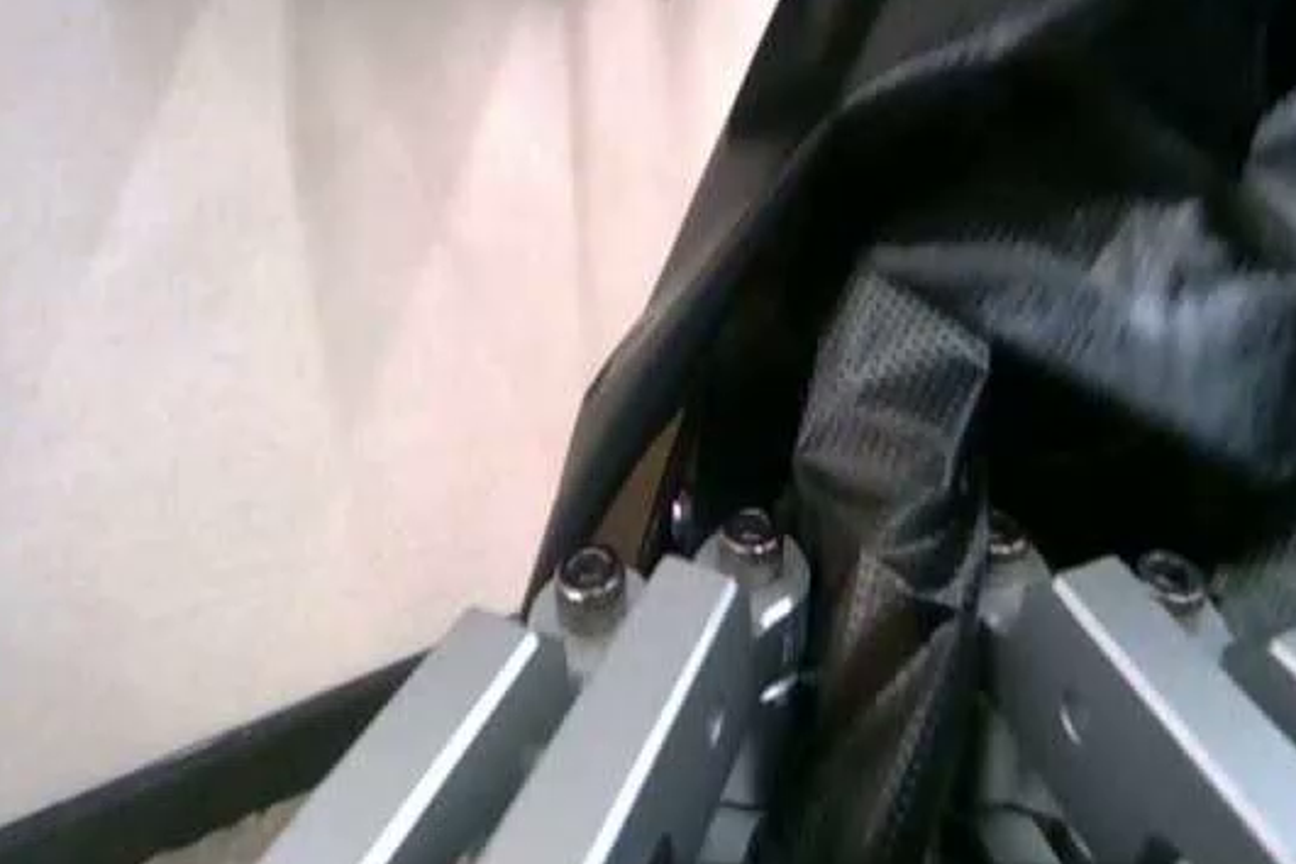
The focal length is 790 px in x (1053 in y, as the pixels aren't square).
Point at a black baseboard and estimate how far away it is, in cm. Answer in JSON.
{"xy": [84, 840], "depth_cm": 41.2}
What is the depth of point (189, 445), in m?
0.38
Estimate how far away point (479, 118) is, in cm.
40.4
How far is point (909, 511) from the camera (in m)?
0.09
